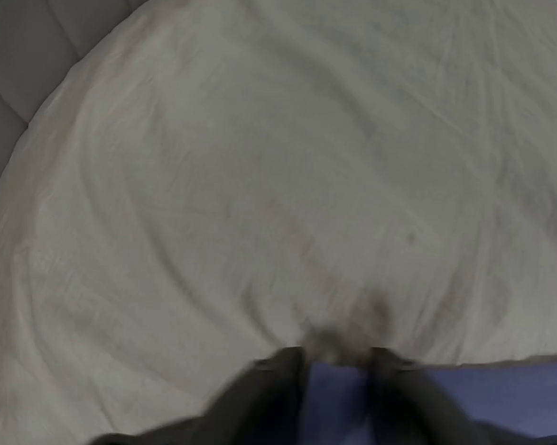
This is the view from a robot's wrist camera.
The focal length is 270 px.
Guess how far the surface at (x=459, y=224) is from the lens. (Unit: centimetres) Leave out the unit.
11.2
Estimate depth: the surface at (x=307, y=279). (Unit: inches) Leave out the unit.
4.6
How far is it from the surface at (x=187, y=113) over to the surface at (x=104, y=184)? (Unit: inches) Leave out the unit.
3.0
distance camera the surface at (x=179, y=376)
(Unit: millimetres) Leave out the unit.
112
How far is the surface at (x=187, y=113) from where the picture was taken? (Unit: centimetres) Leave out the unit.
17.7
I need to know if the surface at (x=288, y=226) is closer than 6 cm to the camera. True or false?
false
